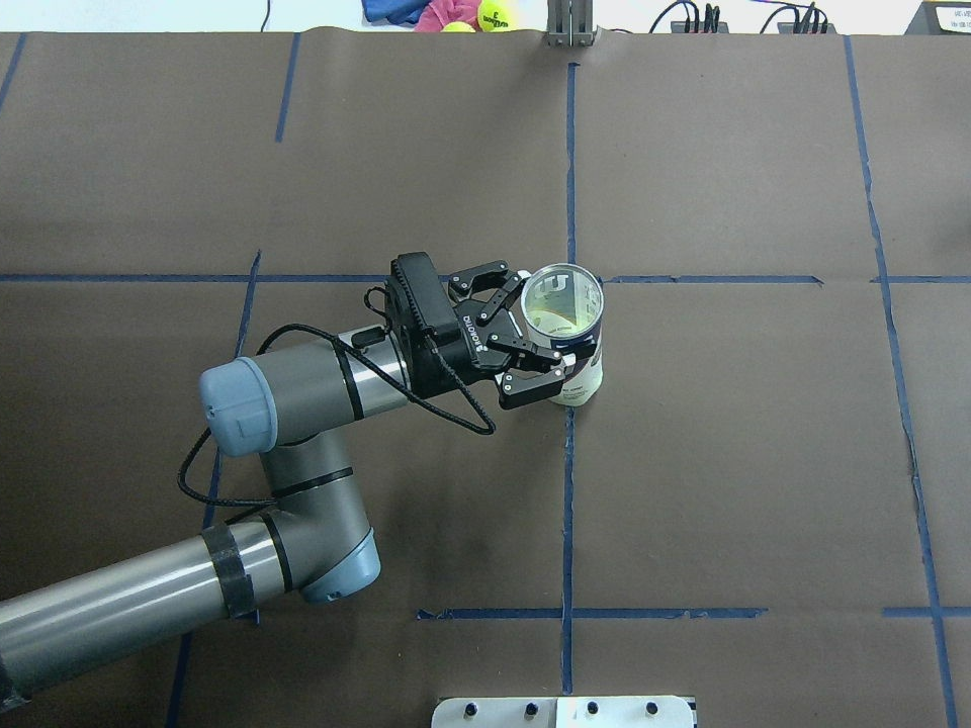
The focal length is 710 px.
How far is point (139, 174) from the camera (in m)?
0.944
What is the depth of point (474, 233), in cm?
92.6
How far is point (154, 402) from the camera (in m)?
0.830
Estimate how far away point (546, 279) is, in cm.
69.2
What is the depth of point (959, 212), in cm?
93.7
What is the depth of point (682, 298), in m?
0.891
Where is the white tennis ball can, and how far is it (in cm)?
(563, 303), 74.0 cm
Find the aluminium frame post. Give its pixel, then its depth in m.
(569, 22), 0.990 m
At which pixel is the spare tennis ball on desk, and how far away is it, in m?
(494, 15), 1.123 m
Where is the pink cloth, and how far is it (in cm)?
(437, 14), 115.9 cm
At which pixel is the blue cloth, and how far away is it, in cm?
(404, 12), 117.3 cm
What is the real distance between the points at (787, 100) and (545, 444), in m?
0.595
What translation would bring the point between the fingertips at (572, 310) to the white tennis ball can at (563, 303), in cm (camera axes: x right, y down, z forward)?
-1.1, -1.1, 5.4
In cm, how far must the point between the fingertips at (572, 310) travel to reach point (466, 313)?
10.4
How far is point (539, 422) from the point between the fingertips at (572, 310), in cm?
19.2
